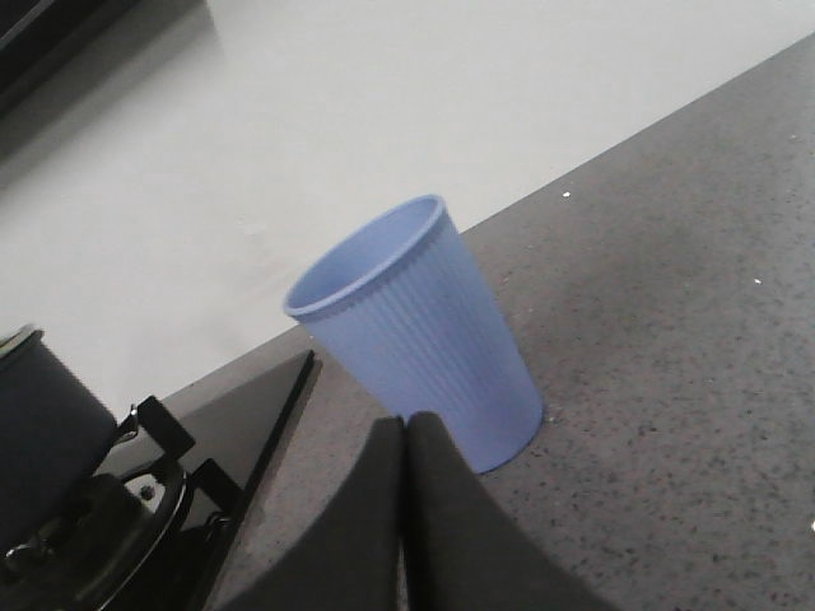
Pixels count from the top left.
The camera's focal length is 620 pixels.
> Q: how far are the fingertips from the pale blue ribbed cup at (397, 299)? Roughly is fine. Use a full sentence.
The pale blue ribbed cup at (397, 299) sits 0.12 m from the gripper's fingertips.
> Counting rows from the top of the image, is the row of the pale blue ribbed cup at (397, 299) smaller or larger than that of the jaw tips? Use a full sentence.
The row number is smaller for the pale blue ribbed cup at (397, 299).
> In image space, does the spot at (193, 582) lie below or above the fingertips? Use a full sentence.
In the picture, the spot at (193, 582) is below the fingertips.
